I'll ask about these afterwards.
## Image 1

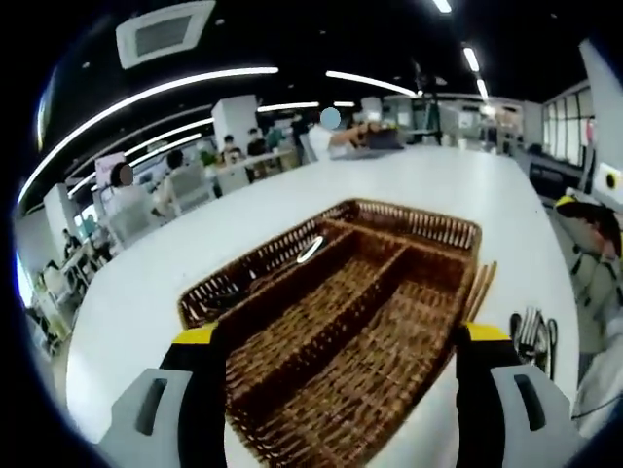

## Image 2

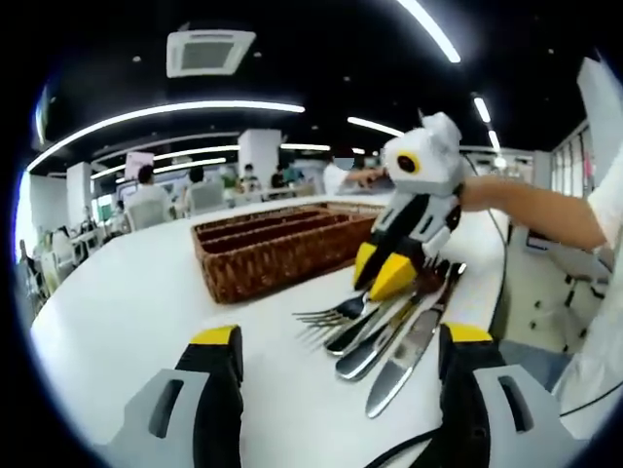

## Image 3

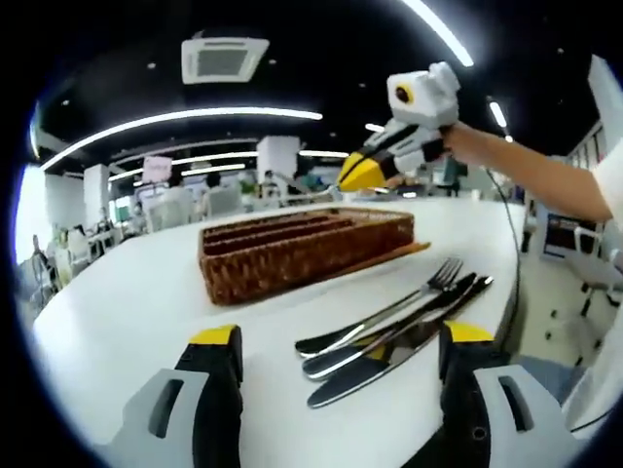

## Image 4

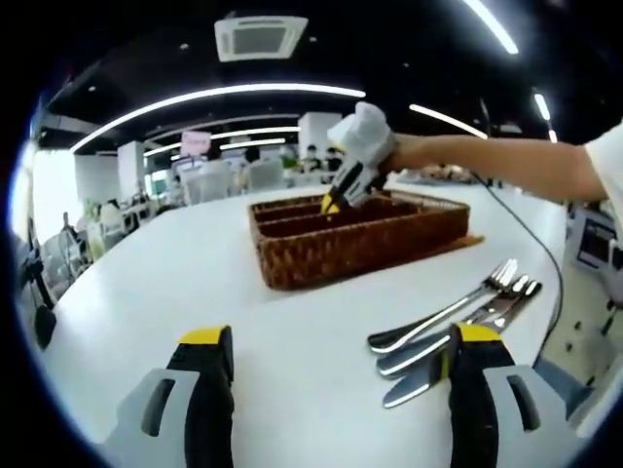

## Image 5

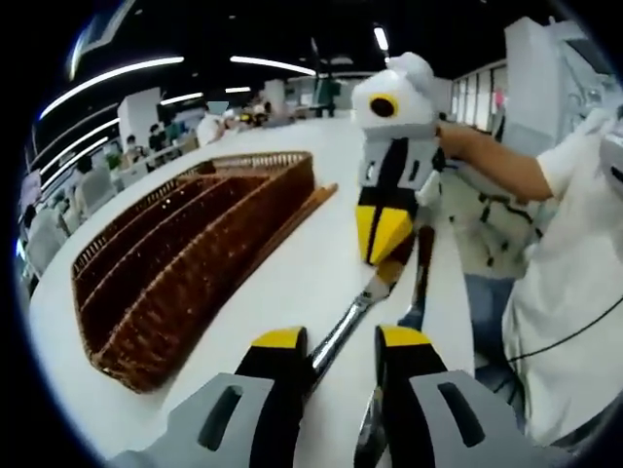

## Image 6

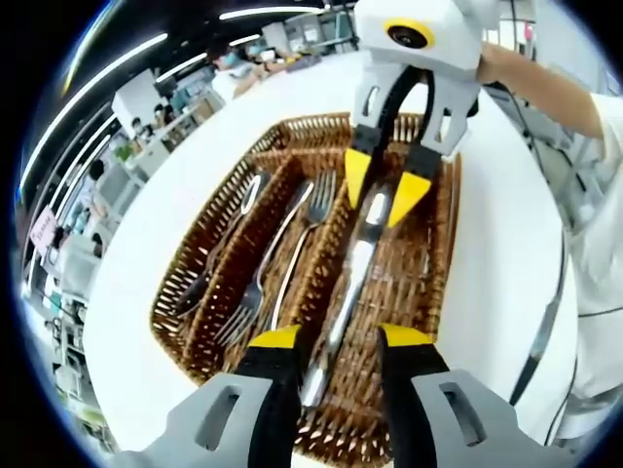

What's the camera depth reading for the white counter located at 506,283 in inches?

5.3

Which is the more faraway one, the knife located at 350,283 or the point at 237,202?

point at 237,202

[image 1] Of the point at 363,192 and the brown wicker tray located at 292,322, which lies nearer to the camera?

brown wicker tray located at 292,322

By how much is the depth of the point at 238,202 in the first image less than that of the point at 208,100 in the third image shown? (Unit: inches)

60.6

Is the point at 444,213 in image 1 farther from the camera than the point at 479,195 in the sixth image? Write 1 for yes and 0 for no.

1

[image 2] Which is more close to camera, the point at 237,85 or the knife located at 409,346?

knife located at 409,346

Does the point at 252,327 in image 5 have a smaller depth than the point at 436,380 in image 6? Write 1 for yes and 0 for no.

0

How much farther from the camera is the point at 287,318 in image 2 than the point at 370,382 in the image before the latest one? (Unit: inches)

2.6

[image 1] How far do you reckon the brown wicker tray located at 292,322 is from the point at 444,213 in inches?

14.2

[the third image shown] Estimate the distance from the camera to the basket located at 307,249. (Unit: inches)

8.9

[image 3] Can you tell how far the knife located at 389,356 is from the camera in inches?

4.4

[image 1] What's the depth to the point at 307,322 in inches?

8.2

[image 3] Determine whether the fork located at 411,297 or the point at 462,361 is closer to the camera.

point at 462,361

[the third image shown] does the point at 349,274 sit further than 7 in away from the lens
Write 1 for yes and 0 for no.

1

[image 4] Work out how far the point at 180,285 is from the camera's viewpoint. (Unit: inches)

7.8

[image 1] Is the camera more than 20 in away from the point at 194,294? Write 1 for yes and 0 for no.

0

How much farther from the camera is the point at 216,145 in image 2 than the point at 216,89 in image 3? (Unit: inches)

71.9

